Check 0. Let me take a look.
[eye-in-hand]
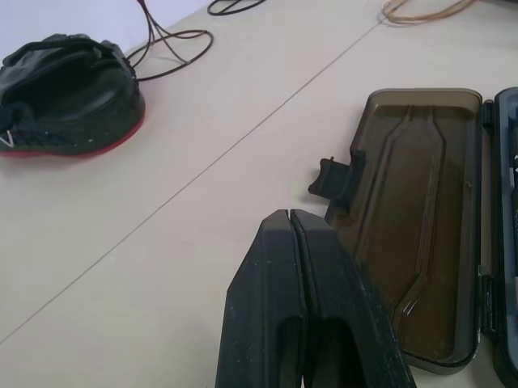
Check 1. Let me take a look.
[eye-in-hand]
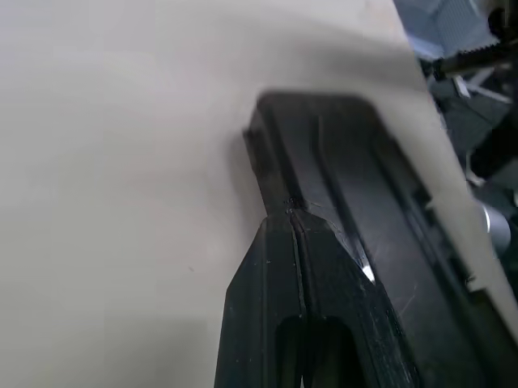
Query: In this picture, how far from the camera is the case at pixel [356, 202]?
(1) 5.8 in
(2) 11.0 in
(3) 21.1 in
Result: 1
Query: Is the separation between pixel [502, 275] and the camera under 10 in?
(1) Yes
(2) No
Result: 1
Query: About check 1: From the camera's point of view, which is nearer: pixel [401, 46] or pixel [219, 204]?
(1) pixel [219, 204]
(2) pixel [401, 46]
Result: 1
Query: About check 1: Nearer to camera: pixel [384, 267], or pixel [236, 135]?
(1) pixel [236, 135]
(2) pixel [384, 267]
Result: 2
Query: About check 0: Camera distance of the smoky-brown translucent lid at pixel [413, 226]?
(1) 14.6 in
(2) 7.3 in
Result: 2
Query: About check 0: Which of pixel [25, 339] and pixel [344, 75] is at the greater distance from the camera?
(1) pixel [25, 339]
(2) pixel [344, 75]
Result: 2
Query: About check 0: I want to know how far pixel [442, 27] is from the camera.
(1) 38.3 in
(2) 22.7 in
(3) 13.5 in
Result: 3
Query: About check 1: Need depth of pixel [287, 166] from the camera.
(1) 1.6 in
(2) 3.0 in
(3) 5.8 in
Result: 3
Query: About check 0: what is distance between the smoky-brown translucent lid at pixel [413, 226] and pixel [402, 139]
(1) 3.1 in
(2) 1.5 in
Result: 1
